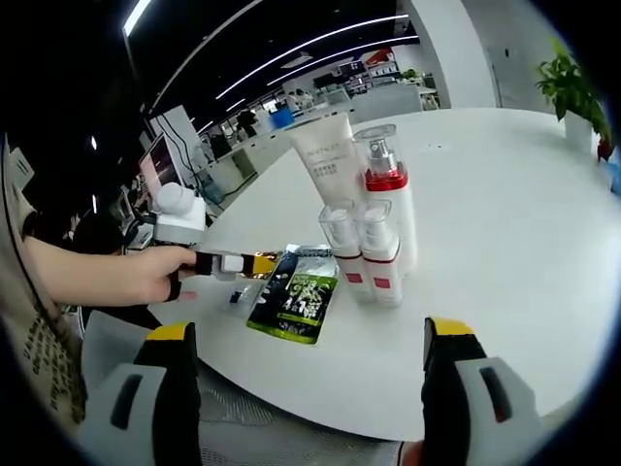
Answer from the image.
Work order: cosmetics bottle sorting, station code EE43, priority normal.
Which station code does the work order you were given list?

EE43

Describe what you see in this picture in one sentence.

A white table in an office holds a white squeeze tube, several white and red bottles with clear caps, and a black and green packet, while a person's arm reaches in from the left with a gripper-like device.

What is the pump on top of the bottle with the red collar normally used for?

Dispensing the bottle's contents

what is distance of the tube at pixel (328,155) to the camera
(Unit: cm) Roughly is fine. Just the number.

17

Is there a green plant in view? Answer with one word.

Yes

